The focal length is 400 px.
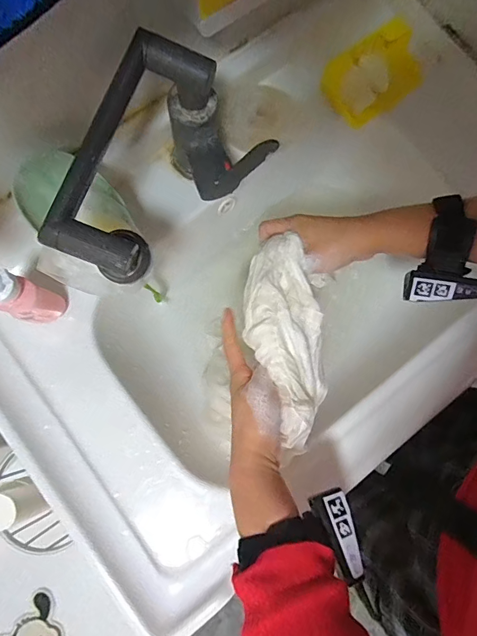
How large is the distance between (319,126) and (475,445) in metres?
0.433

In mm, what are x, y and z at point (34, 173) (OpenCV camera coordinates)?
(-197, -139, 385)

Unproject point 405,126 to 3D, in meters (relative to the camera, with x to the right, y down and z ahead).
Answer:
(0.215, -0.247, 0.514)

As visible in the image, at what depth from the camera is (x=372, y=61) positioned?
0.503m

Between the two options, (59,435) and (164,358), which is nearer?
(59,435)

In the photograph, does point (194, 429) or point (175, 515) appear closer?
point (175, 515)

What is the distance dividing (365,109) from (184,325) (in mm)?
371

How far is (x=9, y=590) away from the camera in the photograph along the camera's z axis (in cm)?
74.0

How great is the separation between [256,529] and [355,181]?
478mm

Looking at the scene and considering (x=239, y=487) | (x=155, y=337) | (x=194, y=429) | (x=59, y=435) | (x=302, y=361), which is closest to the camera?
(x=239, y=487)

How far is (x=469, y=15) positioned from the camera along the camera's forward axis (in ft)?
1.613

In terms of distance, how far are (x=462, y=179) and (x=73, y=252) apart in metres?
0.493

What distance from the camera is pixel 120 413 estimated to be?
17.30 inches

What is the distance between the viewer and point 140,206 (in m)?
0.472

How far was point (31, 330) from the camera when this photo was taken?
43.4 cm

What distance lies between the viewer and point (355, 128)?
521 millimetres

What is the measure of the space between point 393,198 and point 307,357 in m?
0.330

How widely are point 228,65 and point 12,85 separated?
23.9 centimetres

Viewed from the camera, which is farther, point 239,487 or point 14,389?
point 14,389

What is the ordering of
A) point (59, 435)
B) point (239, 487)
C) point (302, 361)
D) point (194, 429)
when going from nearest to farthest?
point (239, 487) → point (302, 361) → point (59, 435) → point (194, 429)

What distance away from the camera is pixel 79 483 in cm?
41.2

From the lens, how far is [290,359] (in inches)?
14.76

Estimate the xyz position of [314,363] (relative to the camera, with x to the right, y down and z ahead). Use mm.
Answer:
(76, 46, 397)
